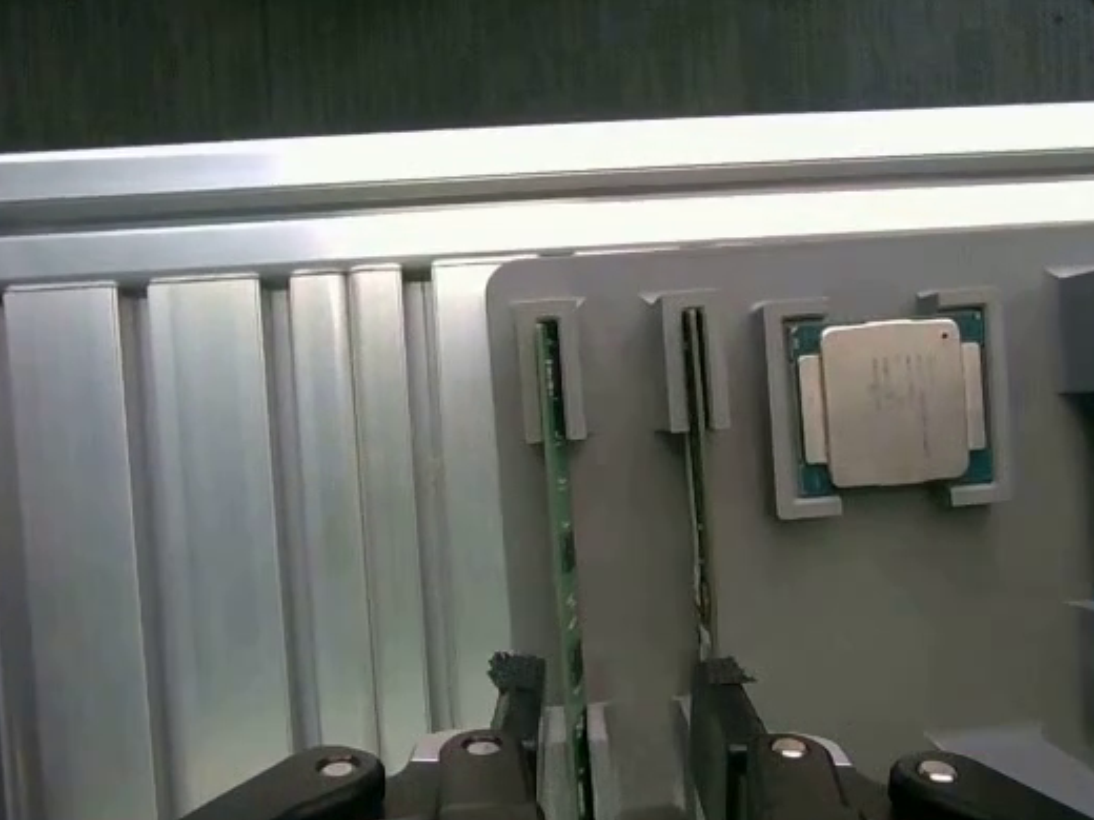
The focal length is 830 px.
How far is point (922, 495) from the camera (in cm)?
23.1
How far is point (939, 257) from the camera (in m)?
0.23
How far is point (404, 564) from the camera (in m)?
0.23
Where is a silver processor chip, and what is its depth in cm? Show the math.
Position in the image: (893, 373)
Endpoints: (888, 323), (902, 484)
Span in pixels = √((902 − 888)² + (484 − 323)²) = 162 px
Real span ≈ 4.3 cm
Distance = focal length × real span ÷ span in pixels = 830 × 4.3 ÷ 162 = 22.0 cm
